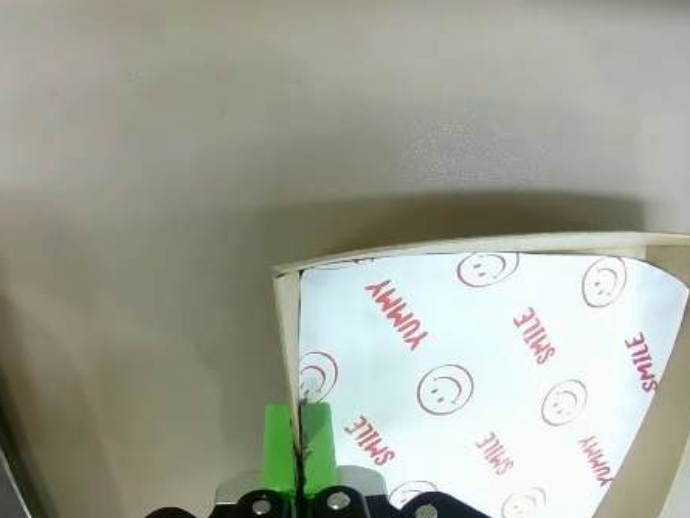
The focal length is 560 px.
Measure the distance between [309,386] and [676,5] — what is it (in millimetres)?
164

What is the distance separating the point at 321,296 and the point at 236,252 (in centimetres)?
2.7

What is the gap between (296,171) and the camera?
5.81 inches

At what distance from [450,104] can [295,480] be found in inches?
4.02

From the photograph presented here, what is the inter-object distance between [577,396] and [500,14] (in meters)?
0.119

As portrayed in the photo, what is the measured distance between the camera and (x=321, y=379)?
6.18 inches

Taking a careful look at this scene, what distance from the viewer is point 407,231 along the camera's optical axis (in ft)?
0.506

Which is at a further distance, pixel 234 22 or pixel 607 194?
pixel 607 194

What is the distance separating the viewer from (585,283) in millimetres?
157

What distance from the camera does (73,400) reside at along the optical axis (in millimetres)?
161

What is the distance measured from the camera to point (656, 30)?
14.4 centimetres

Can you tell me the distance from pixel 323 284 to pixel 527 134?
7.1cm

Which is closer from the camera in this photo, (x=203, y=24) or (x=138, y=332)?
(x=203, y=24)

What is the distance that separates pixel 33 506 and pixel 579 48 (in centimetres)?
23.5

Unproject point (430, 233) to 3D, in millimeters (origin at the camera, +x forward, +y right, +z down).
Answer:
(155, 24, -7)

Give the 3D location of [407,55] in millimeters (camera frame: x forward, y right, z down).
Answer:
(141, 17, -54)

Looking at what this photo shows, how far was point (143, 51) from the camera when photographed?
5.30 inches

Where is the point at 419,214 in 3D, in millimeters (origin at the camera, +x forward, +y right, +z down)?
(154, 21, -12)

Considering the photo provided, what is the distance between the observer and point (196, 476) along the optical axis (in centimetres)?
17.2

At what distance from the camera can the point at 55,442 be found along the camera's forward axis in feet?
0.541
